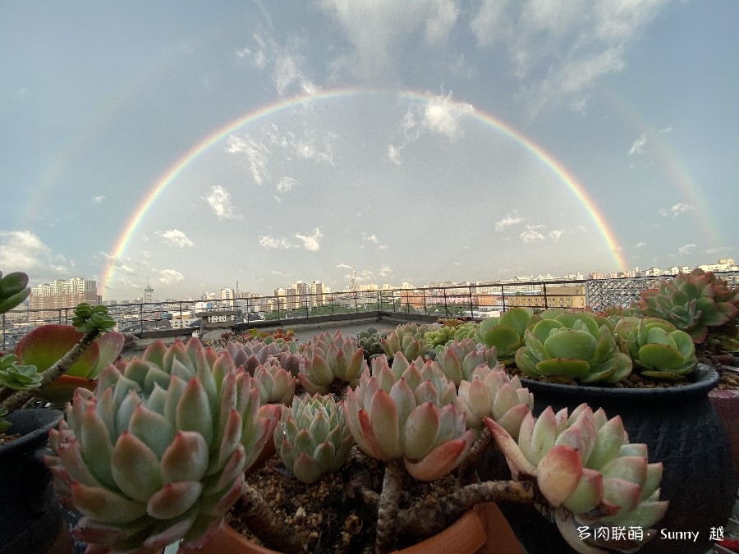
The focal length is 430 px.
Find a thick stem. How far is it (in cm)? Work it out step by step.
Location: (461, 505)
Endpoints: (398, 525), (533, 483)
Span in pixels = √((533 − 398)² + (525 − 483)²) = 141 px
Actual span ≈ 7.9 cm
Distance = focal length × actual span ÷ span in pixels = 430 × 7.9 ÷ 141 = 24.1 cm
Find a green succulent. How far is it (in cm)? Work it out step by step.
Location: (572, 349)
Endpoints: (525, 341), (631, 359)
Span in pixels = √((631 − 525)² + (359 − 341)²) = 108 px
Actual span ≈ 10.1 cm
Distance = focal length × actual span ÷ span in pixels = 430 × 10.1 ÷ 108 = 40.2 cm
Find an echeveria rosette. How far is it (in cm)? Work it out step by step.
Location: (408, 417)
Endpoints: (362, 376), (461, 461)
Span in pixels = √((461 − 362)² + (461 − 376)²) = 130 px
Actual span ≈ 7.3 cm
Distance = focal length × actual span ÷ span in pixels = 430 × 7.3 ÷ 130 = 24.1 cm
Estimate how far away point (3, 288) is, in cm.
33.1
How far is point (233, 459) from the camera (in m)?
0.188
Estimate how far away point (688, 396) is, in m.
0.363
